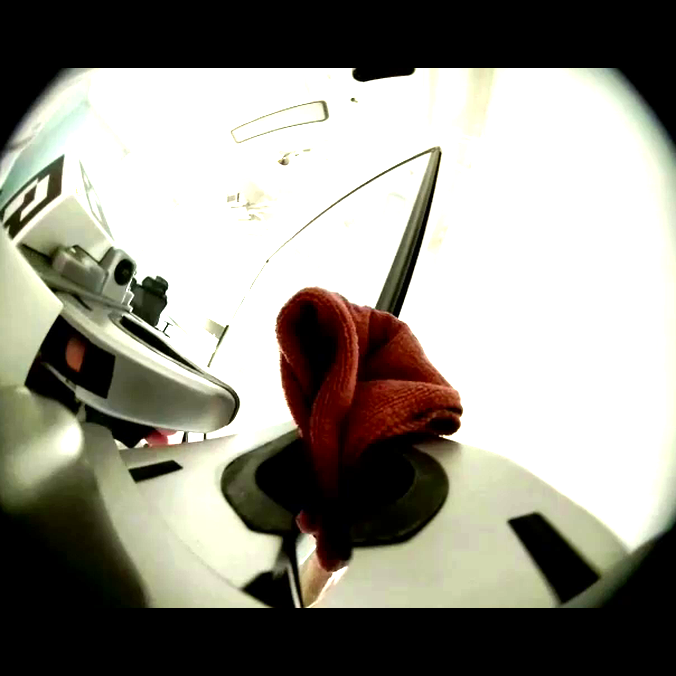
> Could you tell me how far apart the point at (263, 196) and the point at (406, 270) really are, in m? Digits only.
4.1
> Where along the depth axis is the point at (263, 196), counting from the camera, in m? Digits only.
2.7
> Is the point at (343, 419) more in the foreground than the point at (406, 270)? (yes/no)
Yes.
